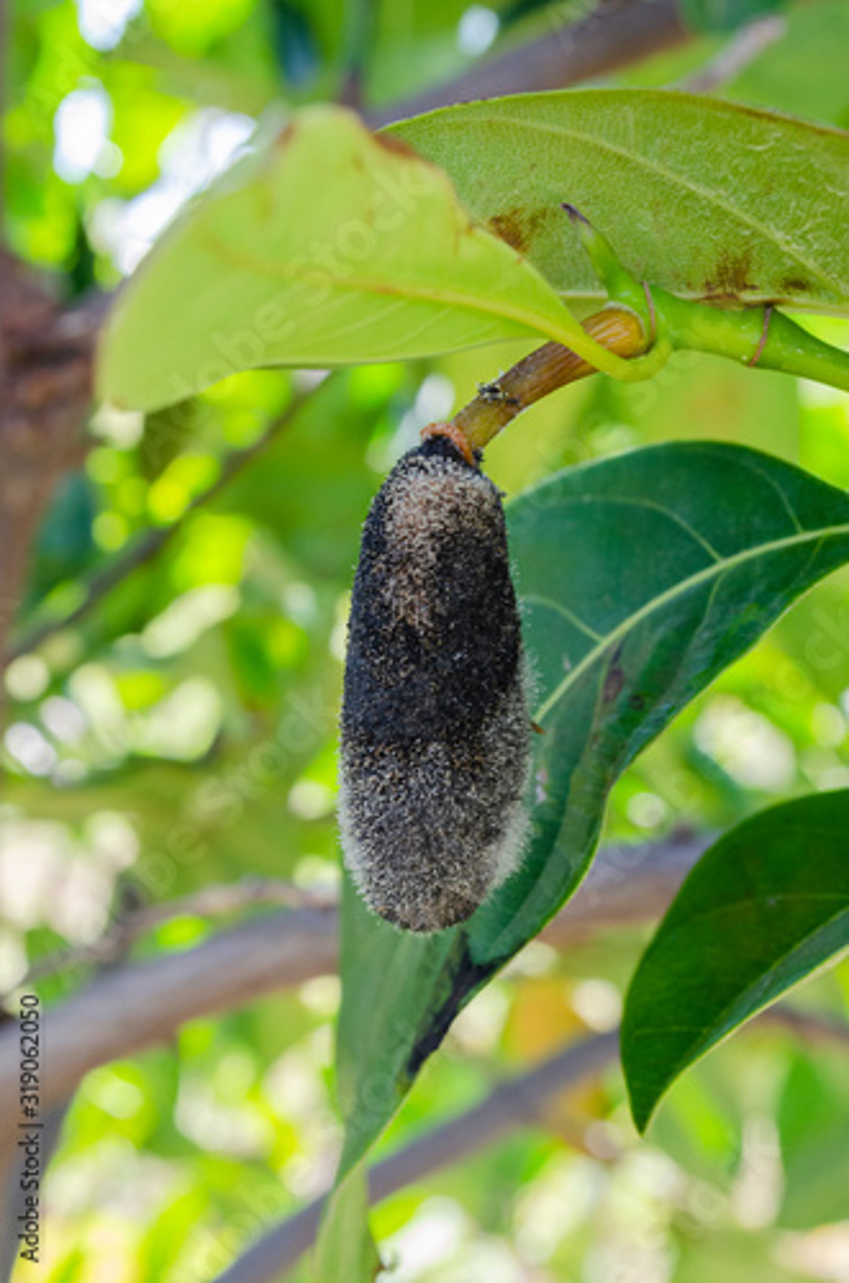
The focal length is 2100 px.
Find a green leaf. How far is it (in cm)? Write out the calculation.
Position in the image: (319, 268)
Opposite edges: (114, 309), (514, 252)
Span in pixels = √((514 − 114)² + (309 − 252)²) = 404 px
True span ≈ 5.0 cm
Distance from the camera = focal length × true span / span in pixels = 2100 × 5.0 / 404 = 26.0 cm
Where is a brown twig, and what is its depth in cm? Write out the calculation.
Position in the image: (545, 375)
Opposite edges: (460, 429), (637, 319)
Span in pixels = √((637 − 460)² + (429 − 319)²) = 208 px
True span ≈ 3.0 cm
Distance from the camera = focal length × true span / span in pixels = 2100 × 3.0 / 208 = 30.3 cm
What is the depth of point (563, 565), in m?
0.40
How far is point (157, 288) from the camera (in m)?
0.24
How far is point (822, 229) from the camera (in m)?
0.32
